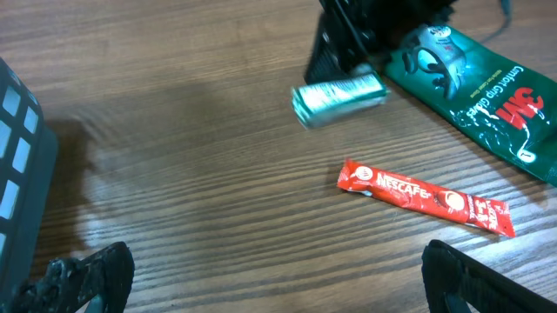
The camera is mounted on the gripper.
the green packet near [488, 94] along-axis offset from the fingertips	23.3 centimeters.
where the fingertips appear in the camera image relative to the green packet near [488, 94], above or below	Below.
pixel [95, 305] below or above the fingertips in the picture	Below.
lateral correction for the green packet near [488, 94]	Right.
